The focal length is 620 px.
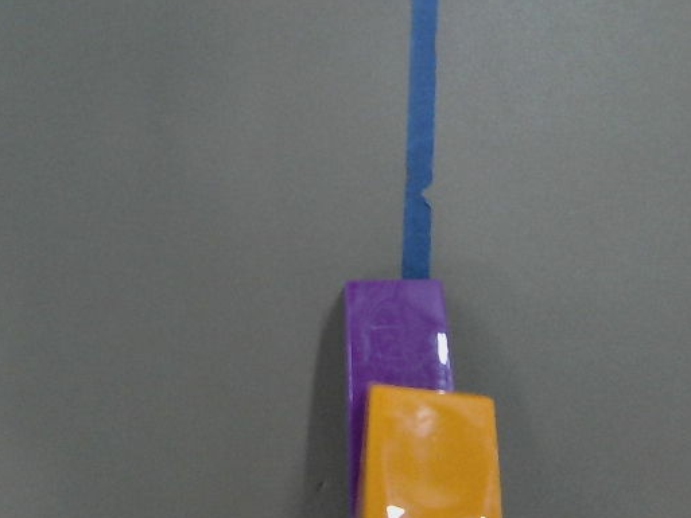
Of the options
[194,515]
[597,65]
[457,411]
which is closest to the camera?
[457,411]

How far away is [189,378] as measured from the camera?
0.214 m

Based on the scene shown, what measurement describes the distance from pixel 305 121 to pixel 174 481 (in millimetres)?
132

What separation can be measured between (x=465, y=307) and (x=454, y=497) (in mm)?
79

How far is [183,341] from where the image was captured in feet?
0.706

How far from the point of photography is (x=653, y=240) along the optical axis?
22.2cm

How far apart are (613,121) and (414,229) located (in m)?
0.084

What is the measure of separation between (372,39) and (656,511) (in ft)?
0.629

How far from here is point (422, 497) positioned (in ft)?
0.495

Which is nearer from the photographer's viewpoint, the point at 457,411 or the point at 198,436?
the point at 457,411

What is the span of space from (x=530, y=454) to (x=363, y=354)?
0.238 feet

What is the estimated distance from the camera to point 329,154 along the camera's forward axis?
224mm

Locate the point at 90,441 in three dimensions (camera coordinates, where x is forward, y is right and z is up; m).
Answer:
(0.211, -0.086, -0.062)

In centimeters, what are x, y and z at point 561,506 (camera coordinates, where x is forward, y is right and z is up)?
(21.0, 7.2, -8.3)

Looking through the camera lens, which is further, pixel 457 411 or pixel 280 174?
pixel 280 174

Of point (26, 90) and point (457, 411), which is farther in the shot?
point (26, 90)

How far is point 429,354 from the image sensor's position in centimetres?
18.7

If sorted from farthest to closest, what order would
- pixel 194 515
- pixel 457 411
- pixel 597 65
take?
1. pixel 597 65
2. pixel 194 515
3. pixel 457 411

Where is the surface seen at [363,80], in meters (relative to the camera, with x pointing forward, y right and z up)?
(0.227, 0.006, 0.066)

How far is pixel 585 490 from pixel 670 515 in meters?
0.029

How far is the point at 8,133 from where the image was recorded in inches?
8.78

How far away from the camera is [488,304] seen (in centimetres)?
21.8

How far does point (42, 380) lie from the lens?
213 millimetres
